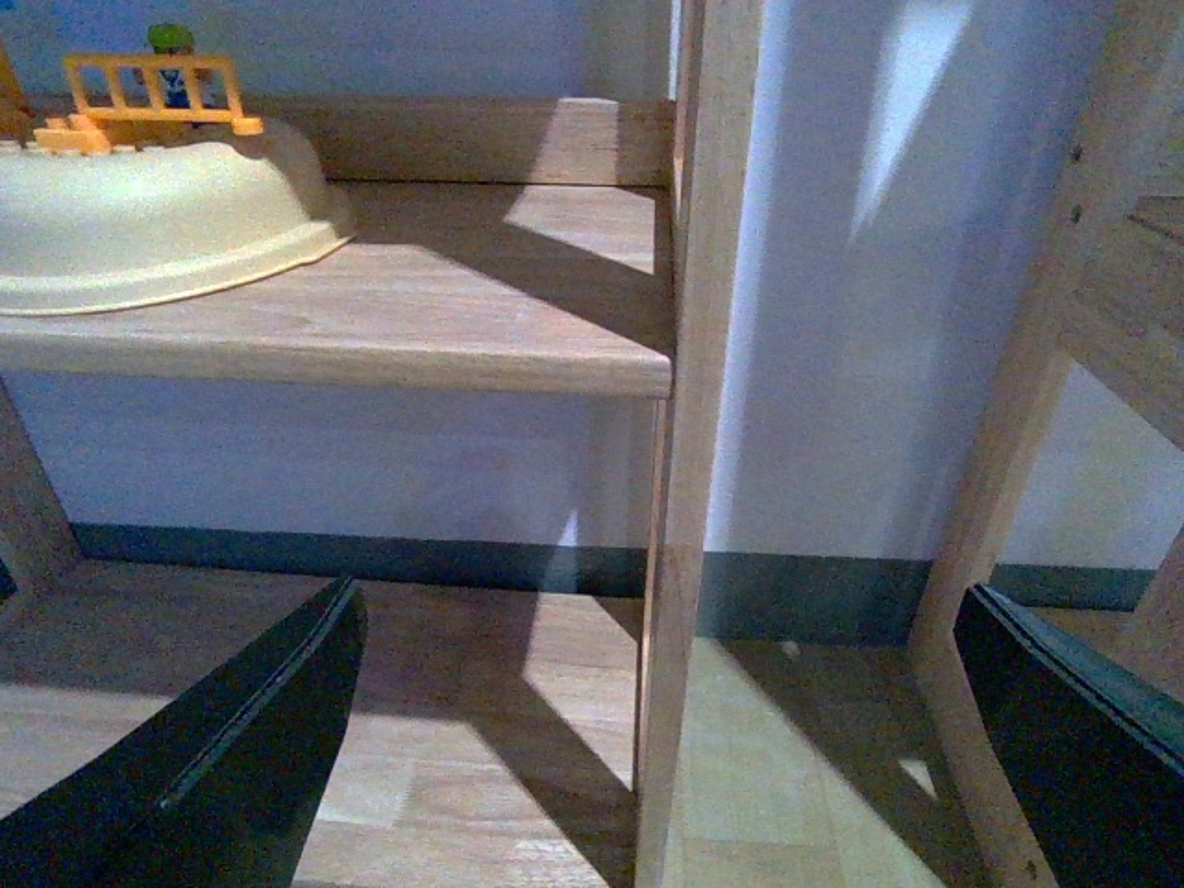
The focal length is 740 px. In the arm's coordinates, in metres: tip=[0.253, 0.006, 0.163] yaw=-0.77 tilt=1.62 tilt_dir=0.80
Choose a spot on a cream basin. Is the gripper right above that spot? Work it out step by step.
Cream basin: pixel (169, 211)
Spot straight below the gripper: below the picture
Gap right in the picture ≈ -0.181 m
Gap up in the picture ≈ 0.235 m
Picture right, in the arm's axes = (cos(yaw), sin(yaw)) = (cos(-0.77), sin(-0.77)) = (0.718, -0.696)
Picture up, in the arm's axes = (-sin(yaw), cos(yaw)) = (0.696, 0.718)
Move = gap right × picture right + gap up × picture up = -0.181 × (0.718, -0.696) + 0.235 × (0.696, 0.718) = (0.034, 0.295) m
Target = tip + move = (0.253, 0.006) + (0.034, 0.295) = (0.287, 0.301) m
Distance to move = √(0.034² + 0.295²) = 0.297 m
Lined up (within 0.02 m)? 0.297 ≥ 0.02, so no
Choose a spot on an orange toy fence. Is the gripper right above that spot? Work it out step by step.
Orange toy fence: pixel (158, 89)
Spot straight below the gripper: below the picture
Gap right in the picture ≈ -0.206 m
Gap up in the picture ≈ 0.295 m
Picture right, in the arm's axes = (cos(yaw), sin(yaw)) = (cos(-0.77), sin(-0.77)) = (0.718, -0.696)
Picture up, in the arm's axes = (-sin(yaw), cos(yaw)) = (0.696, 0.718)
Move = gap right × picture right + gap up × picture up = -0.206 × (0.718, -0.696) + 0.295 × (0.696, 0.718) = (0.057, 0.355) m
Target = tip + move = (0.253, 0.006) + (0.057, 0.355) = (0.310, 0.361) m
Distance to move = √(0.057² + 0.355²) = 0.360 m
Lined up (within 0.02 m)? 0.360 ≥ 0.02, so no
